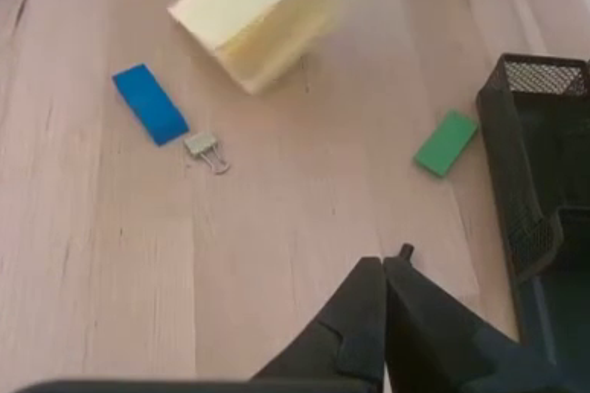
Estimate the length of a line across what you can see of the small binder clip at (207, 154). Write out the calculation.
Physical size ≈ 2.4 cm
Opposite edges: (197, 134), (217, 174)
Apparent size = sqrt((217 - 197)^2 + (174 - 134)^2) = 45 px
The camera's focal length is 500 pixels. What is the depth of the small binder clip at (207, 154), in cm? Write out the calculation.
Distance from the camera = focal length * physical size / apparent size = 500 * 2.4 / 45 = 26.7 cm
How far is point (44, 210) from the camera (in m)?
0.240
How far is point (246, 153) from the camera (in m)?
0.270
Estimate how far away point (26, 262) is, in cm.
22.8
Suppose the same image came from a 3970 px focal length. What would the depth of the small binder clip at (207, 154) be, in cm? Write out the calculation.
Distance from the camera = focal length * physical size / apparent size = 3970 * 2.4 / 45 = 211.7 cm
